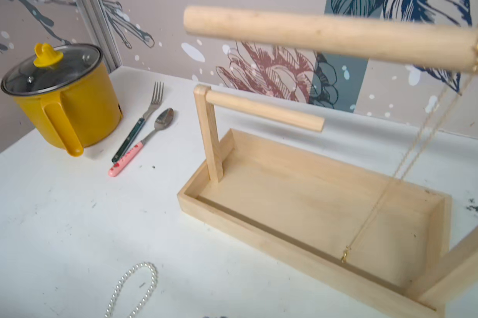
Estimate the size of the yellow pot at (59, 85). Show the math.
True size ≈ 15.4 cm
Opposite edges: (33, 124), (102, 63)
Size in the image = √((102 − 33)² + (124 − 63)²) = 92 px
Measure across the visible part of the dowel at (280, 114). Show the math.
True size ≈ 13.0 cm
Opposite edges: (206, 95), (322, 125)
Size in the image = √((322 − 206)² + (125 − 95)²) = 120 px
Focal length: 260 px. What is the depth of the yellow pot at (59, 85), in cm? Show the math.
Distance from the camera = focal length × true size / size in the image = 260 × 15.4 / 92 = 43.5 cm
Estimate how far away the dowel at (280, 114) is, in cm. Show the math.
Distance from the camera = focal length × true size / size in the image = 260 × 13.0 / 120 = 28.2 cm
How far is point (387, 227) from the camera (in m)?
0.329
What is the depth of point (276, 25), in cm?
15.5
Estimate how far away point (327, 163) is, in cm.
36.8
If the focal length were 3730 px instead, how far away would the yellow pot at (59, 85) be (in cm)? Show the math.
Distance from the camera = focal length × true size / size in the image = 3730 × 15.4 / 92 = 624.4 cm
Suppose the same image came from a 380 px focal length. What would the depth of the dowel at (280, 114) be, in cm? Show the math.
Distance from the camera = focal length × true size / size in the image = 380 × 13.0 / 120 = 41.2 cm
